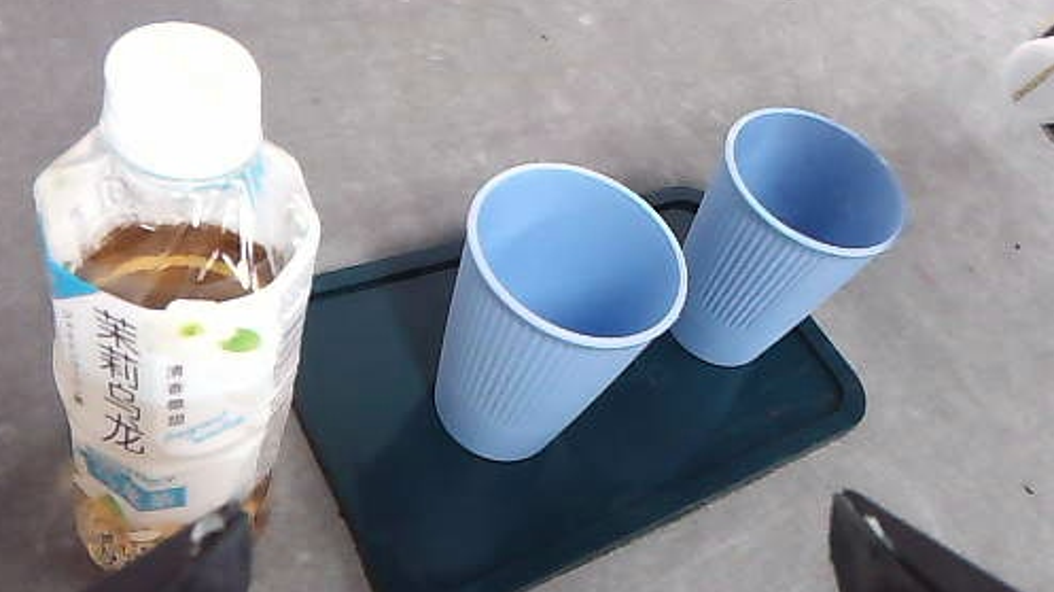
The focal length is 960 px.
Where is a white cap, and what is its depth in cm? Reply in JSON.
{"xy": [181, 81], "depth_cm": 20.5}
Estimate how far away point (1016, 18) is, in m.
0.802
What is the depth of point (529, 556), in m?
0.385
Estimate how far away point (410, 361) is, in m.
0.424
